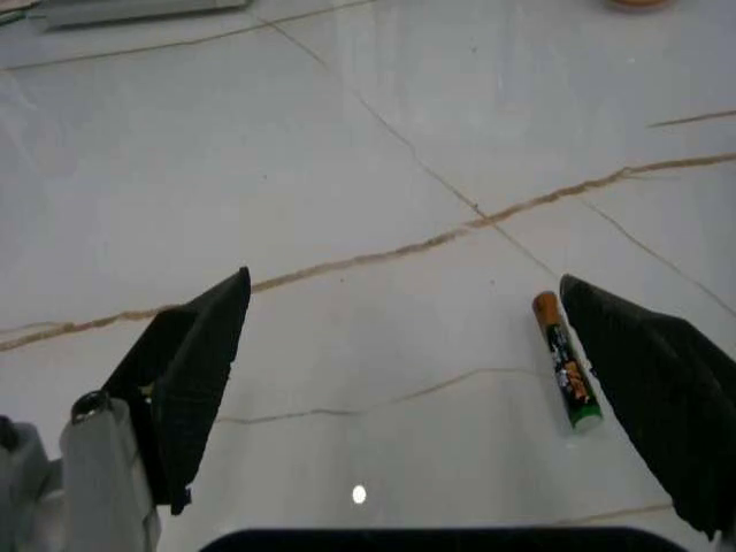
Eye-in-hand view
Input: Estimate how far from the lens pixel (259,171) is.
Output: 24.3 cm.
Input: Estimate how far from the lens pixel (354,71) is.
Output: 29.7 cm.
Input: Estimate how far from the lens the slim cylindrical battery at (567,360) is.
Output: 13.5 cm.
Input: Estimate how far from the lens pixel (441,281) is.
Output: 17.5 cm.
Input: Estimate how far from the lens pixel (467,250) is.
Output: 18.3 cm.
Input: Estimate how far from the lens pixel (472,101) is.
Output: 25.1 cm.
